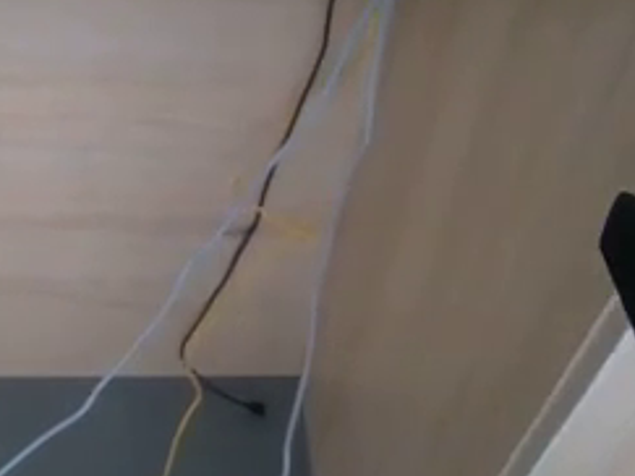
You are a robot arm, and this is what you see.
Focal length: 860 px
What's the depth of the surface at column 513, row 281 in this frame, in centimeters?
Around 62.0 cm.

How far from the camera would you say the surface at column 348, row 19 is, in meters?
Around 0.877 m.

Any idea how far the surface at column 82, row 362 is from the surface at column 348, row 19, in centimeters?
Around 65.6 cm.

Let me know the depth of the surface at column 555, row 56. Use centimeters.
Around 57.0 cm.

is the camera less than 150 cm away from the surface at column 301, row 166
Yes.

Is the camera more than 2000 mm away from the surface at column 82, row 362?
No.

